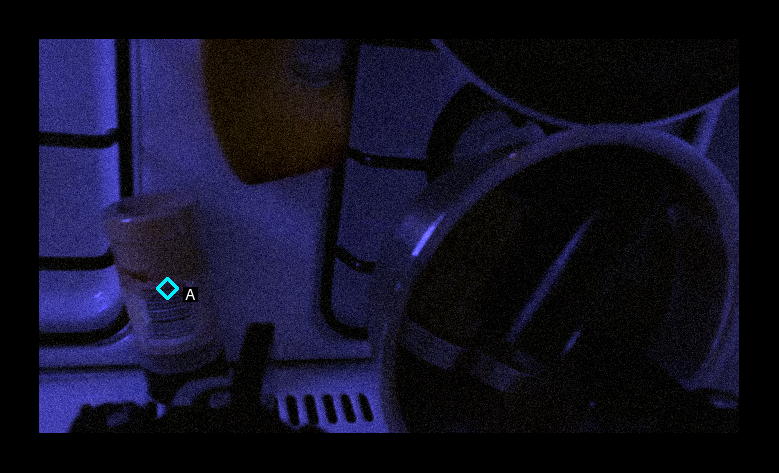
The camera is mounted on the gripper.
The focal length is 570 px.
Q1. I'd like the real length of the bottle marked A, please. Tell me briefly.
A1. Best guess, 3.6 inches.

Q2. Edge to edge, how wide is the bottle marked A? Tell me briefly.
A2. roughly 1.6 inches

